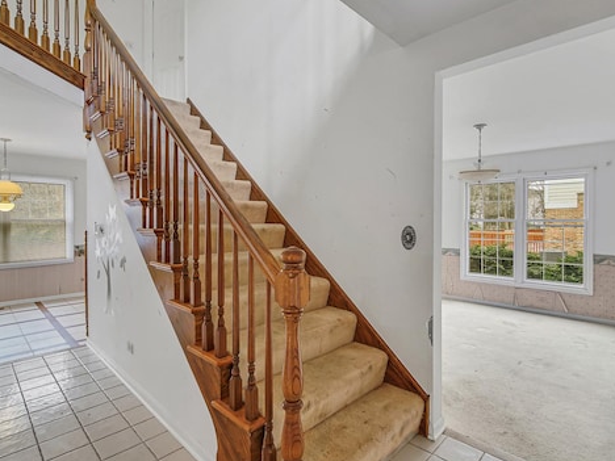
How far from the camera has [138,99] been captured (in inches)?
92.2

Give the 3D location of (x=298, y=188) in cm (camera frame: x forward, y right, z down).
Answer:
(281, -6, -35)

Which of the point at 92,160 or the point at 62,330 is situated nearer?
the point at 92,160

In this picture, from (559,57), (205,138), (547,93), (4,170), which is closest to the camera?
(559,57)

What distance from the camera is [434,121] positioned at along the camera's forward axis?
6.25 ft

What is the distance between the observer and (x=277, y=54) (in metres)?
2.96

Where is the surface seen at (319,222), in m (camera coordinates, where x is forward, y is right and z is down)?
(2.66, 0.11, -0.06)

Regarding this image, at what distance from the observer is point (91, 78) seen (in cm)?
317

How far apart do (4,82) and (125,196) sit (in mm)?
2003

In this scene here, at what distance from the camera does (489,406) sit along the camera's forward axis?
7.84ft

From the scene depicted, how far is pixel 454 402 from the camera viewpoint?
2455 millimetres

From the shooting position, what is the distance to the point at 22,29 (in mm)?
2863

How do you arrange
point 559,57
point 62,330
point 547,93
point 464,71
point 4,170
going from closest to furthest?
point 464,71 < point 559,57 < point 547,93 < point 62,330 < point 4,170

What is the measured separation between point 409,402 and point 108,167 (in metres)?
2.83

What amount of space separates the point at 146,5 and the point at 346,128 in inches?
173

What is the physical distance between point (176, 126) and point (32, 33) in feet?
6.83

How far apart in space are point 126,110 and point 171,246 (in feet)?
3.88

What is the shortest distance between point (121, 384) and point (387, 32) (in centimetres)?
311

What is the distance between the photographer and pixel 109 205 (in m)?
2.94

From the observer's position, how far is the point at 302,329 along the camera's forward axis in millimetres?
2086

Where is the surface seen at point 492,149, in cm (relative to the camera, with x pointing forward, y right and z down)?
(508, 288, -127)

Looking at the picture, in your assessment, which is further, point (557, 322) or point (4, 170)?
point (4, 170)

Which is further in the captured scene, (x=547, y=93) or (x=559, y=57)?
(x=547, y=93)
